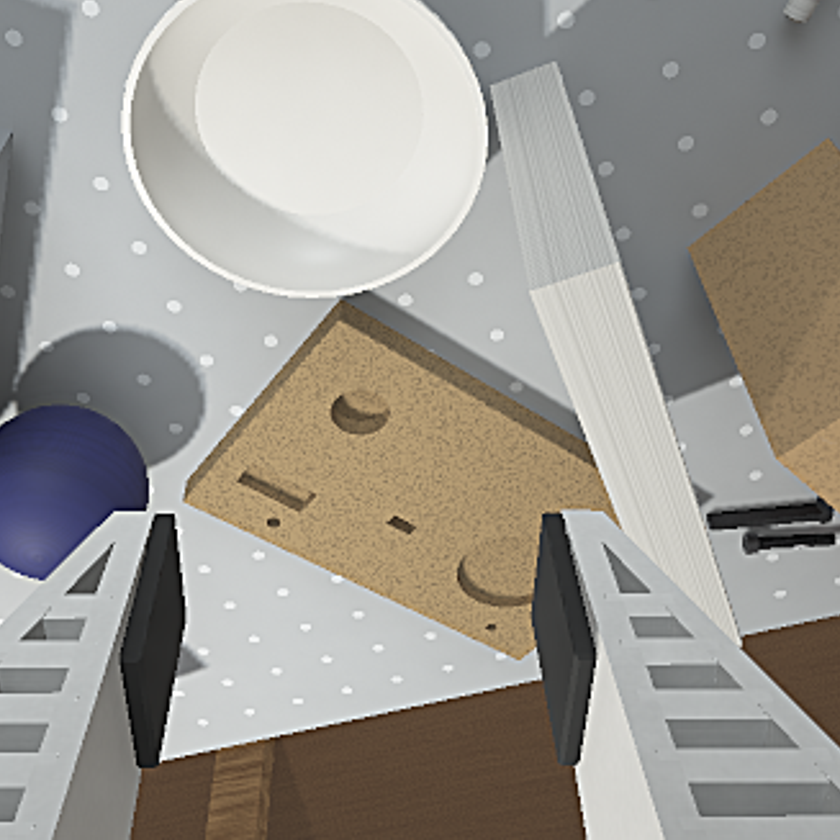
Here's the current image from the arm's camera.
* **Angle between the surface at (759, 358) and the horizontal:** 90°
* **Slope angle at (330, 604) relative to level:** 0°
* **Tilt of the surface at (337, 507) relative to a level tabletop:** 0°
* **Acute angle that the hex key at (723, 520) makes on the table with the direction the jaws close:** 9°
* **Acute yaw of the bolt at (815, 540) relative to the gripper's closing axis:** 5°
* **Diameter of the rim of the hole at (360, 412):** 2 centimeters
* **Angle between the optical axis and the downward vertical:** 41°
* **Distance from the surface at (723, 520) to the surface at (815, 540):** 4 centimeters
